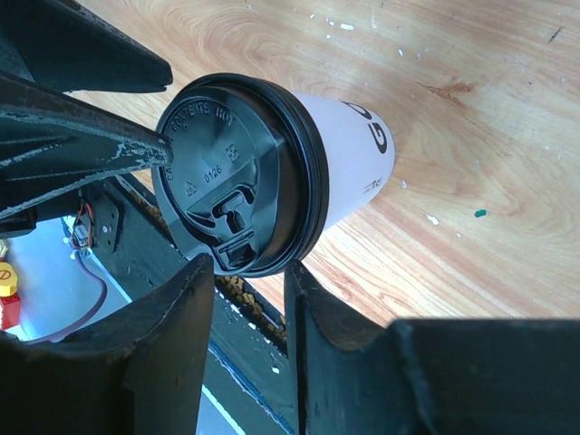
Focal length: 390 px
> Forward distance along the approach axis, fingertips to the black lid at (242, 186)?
0.024 metres.
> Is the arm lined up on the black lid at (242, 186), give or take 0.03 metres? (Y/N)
Y.
